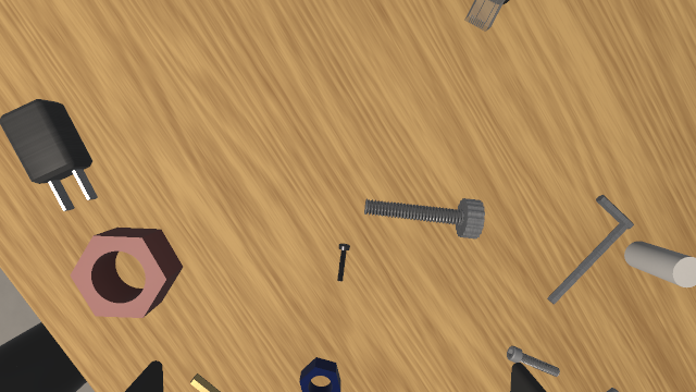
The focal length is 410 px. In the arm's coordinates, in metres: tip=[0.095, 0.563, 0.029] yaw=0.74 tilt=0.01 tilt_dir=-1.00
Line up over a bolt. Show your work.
Bolt: pixel (343, 260)
Going straight down, the gripper lands at: (340, 255)
Gap right in the image ≈ 0.001 m
Gap up in the image ≈ -0.001 m
Image right, in the arm's axes = (cos(yaw), sin(yaw)) = (cos(0.74), sin(0.74)) = (0.738, 0.674)
Image up, in the arm's axes = (-sin(yaw), cos(yaw)) = (-0.674, 0.738)
Move = gap right · image right + gap up · image up = 0.001 · (0.738, 0.674) + (-0.001) · (-0.674, 0.738) = (0.001, 0.000) m
New position = tip + move = (0.095, 0.563) + (0.001, 0.000) = (0.096, 0.563) m
Length of the move = √(0.001² + 0.000²) = 0.001 m
Lined up to begin with (within 0.02 m)? 0.001 < 0.02, so yes
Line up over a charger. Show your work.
Charger: pixel (49, 147)
Going straight down, the gripper lands at: (340, 255)
Gap right in the image ≈ -0.133 m
Gap up in the image ≈ 0.053 m
Image right, in the arm's axes = (cos(yaw), sin(yaw)) = (cos(0.74), sin(0.74)) = (0.738, 0.674)
Image up, in the arm's axes = (-sin(yaw), cos(yaw)) = (-0.674, 0.738)
Move = gap right · image right + gap up · image up = -0.133 · (0.738, 0.674) + 0.053 · (-0.674, 0.738) = (-0.134, -0.051) m
New position = tip + move = (0.095, 0.563) + (-0.134, -0.051) = (-0.039, 0.512) m
Length of the move = √((-0.134)² + (-0.051)²) = 0.143 m
Lined up to begin with (within 0.02 m)? 0.143 ≥ 0.02, so no
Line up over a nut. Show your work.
Nut: pixel (320, 369)
Going straight down, the gripper lands at: (340, 255)
Gap right in the image ≈ -0.009 m
Gap up in the image ≈ -0.056 m
Image right, in the arm's axes = (cos(yaw), sin(yaw)) = (cos(0.74), sin(0.74)) = (0.738, 0.674)
Image up, in the arm's axes = (-sin(yaw), cos(yaw)) = (-0.674, 0.738)
Move = gap right · image right + gap up · image up = -0.009 · (0.738, 0.674) + (-0.056) · (-0.674, 0.738) = (0.031, -0.047) m
New position = tip + move = (0.095, 0.563) + (0.031, -0.047) = (0.126, 0.516) m
Length of the move = √(0.031² + (-0.047)²) = 0.056 m
Lined up to begin with (within 0.02 m)? 0.056 ≥ 0.02, so no
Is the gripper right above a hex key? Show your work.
Hex key: pixel (597, 250)
Going straight down, the gripper lands at: (340, 255)
Gap right in the image ≈ 0.131 m
Gap up in the image ≈ 0.005 m
Image right, in the arm's axes = (cos(yaw), sin(yaw)) = (cos(0.74), sin(0.74)) = (0.738, 0.674)
Image up, in the arm's axes = (-sin(yaw), cos(yaw)) = (-0.674, 0.738)
Move = gap right · image right + gap up · image up = 0.131 · (0.738, 0.674) + 0.005 · (-0.674, 0.738) = (0.093, 0.092) m
New position = tip + move = (0.095, 0.563) + (0.093, 0.092) = (0.188, 0.655) m
Length of the move = √(0.093² + 0.092²) = 0.131 m
Lined up (within 0.02 m)? 0.131 ≥ 0.02, so no
